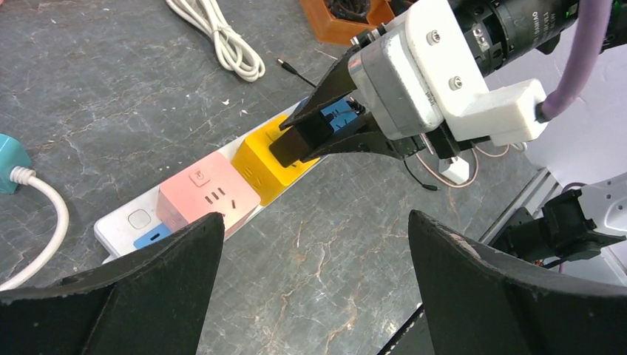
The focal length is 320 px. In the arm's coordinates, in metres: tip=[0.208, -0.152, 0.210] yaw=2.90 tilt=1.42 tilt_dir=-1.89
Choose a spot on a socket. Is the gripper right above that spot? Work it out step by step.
Socket: at (208, 188)
Spot straight below the gripper: (225, 292)
Gap right in the picture ≈ -0.040 m
Gap up in the picture ≈ 0.060 m
Picture right, in the arm's axes = (cos(yaw), sin(yaw)) = (cos(2.90), sin(2.90)) = (-0.971, 0.239)
Picture up, in the arm's axes = (-sin(yaw), cos(yaw)) = (-0.239, -0.971)
Move = gap right · picture right + gap up · picture up = -0.040 · (-0.971, 0.239) + 0.060 · (-0.239, -0.971) = (0.025, -0.068) m
Target = tip + move = (0.208, -0.152) + (0.025, -0.068) = (0.233, -0.220) m
Distance to move = √(0.025² + (-0.068)²) = 0.072 m
Lined up (within 0.02 m)? 0.072 ≥ 0.02, so no
